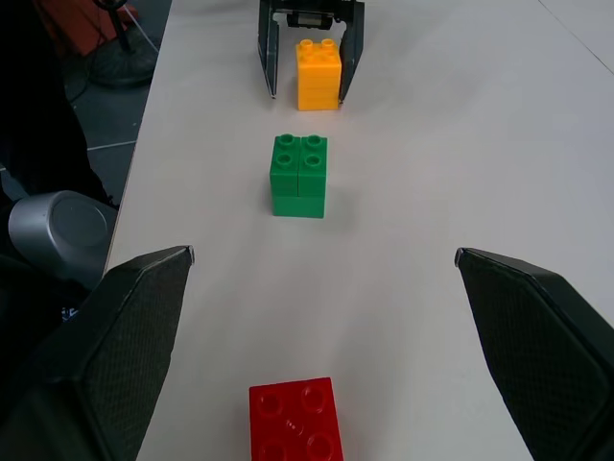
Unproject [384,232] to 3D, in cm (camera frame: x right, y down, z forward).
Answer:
(4.6, 0.2, 21.5)

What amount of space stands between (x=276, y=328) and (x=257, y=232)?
0.059 metres

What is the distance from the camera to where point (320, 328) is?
0.180 meters

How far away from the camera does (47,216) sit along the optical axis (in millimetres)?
349

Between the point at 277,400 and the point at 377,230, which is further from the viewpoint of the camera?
the point at 377,230

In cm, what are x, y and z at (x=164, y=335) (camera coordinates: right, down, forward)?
(-3.0, 2.3, 8.2)

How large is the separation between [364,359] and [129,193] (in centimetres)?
16.8

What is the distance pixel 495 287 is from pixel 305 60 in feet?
0.701

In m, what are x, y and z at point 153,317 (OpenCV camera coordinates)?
(-0.030, 0.018, 0.076)

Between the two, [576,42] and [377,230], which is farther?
[576,42]

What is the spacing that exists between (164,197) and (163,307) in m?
0.163

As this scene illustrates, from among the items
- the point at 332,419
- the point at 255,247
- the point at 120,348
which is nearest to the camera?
the point at 120,348

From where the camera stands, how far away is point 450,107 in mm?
279

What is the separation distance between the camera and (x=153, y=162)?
0.249 metres

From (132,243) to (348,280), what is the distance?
121mm

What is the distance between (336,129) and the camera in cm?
26.4

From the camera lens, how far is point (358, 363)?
0.557 feet

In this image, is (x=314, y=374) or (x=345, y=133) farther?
(x=345, y=133)

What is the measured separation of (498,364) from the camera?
0.081 meters

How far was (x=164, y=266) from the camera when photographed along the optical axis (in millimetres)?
83

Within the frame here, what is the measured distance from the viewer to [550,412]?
6.5 centimetres

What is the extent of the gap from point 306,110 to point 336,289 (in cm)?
14.5

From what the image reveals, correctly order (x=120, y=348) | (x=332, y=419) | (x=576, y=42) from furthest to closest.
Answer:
1. (x=576, y=42)
2. (x=332, y=419)
3. (x=120, y=348)
